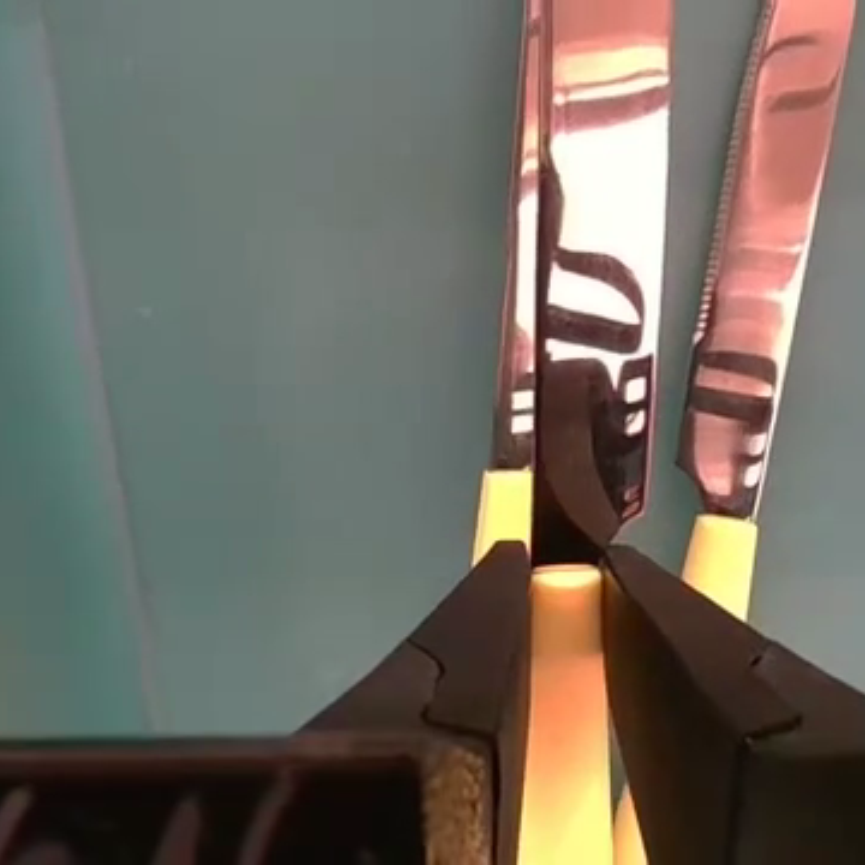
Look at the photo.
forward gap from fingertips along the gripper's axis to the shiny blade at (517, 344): 22 mm.
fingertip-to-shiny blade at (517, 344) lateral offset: 7 mm left.
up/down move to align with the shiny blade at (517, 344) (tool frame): 28 mm up.
